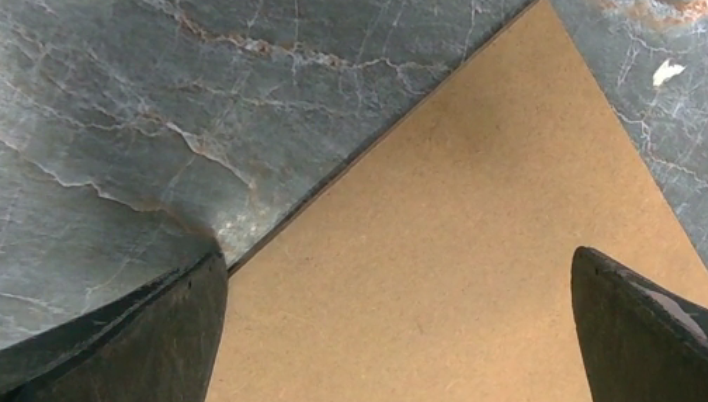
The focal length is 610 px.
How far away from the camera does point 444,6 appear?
0.140m

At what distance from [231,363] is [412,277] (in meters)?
0.054

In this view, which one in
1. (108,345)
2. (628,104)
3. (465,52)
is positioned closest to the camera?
(108,345)

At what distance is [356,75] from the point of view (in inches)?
5.56

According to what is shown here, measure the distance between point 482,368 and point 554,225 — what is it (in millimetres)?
54

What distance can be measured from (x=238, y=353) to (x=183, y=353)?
4.5 centimetres

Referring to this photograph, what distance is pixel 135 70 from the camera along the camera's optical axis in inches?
5.05

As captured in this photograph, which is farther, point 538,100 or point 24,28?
point 538,100

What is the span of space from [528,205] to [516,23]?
0.053 meters

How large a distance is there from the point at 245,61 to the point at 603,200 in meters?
0.113

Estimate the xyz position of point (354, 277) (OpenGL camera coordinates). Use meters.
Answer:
(0.001, -0.021, -0.166)

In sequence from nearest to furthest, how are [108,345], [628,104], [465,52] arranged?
1. [108,345]
2. [465,52]
3. [628,104]

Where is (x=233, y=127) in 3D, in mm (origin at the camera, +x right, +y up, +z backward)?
(-27, 17, -139)

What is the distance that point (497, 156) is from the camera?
0.161 metres

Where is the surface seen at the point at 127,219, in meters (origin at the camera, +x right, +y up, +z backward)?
(-0.051, -0.004, -0.143)

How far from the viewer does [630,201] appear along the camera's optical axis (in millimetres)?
182

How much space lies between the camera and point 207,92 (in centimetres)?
13.4

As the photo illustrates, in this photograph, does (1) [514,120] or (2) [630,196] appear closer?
(1) [514,120]

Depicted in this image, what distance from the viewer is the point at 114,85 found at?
0.128 meters

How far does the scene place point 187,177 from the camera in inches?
5.58

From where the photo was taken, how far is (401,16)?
13.8cm

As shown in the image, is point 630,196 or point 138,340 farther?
point 630,196

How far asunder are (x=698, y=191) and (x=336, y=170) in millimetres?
124
